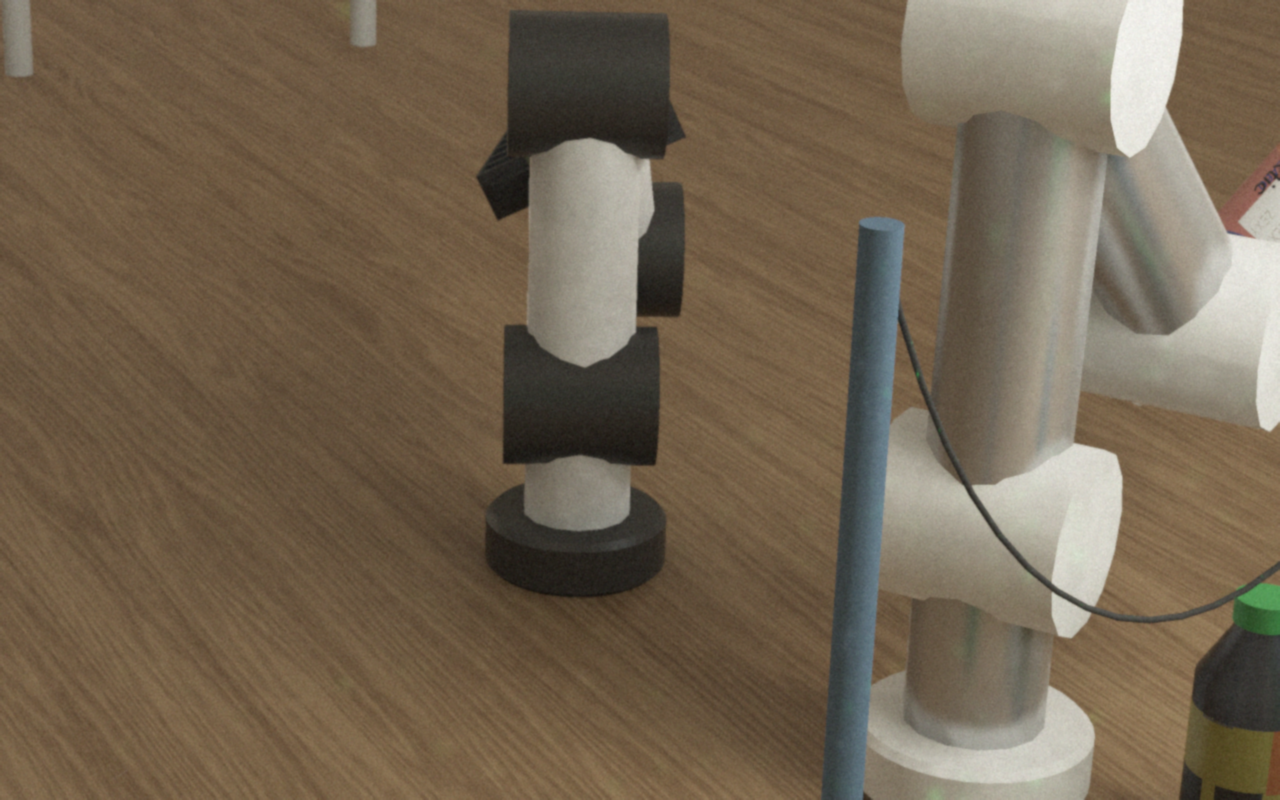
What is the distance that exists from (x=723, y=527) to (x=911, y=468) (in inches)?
14.96

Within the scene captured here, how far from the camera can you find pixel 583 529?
5.102ft

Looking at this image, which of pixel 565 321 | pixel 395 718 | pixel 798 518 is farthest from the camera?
pixel 798 518

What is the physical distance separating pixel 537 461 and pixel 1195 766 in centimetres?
45.2

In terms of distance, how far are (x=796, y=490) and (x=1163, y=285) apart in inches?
18.24

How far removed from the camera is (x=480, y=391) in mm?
1865

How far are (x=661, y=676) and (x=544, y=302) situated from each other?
0.754 feet

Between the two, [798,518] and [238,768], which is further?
[798,518]

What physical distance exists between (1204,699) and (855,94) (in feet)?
5.01

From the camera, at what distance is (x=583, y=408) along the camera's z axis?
4.980 feet

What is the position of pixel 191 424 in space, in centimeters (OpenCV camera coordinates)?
(-30.7, 1.7, 178.7)

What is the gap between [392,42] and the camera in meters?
2.86

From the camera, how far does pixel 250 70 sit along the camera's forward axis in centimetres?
271.9

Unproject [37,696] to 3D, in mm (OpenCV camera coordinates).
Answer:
(-325, 160, 1410)

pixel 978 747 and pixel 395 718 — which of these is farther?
pixel 395 718

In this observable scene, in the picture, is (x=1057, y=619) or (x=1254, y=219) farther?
(x=1254, y=219)

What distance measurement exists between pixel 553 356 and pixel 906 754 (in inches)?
13.66

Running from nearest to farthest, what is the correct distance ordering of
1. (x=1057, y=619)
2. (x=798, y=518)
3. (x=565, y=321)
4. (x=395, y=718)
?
(x=1057, y=619) → (x=395, y=718) → (x=565, y=321) → (x=798, y=518)

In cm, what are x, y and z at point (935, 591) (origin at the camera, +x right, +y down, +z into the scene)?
(14.6, 9.5, 129.4)

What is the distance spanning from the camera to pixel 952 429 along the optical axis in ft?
4.17

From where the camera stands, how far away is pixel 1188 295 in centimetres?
130.0

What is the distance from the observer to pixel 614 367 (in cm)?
152.2

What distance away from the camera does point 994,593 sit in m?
1.27
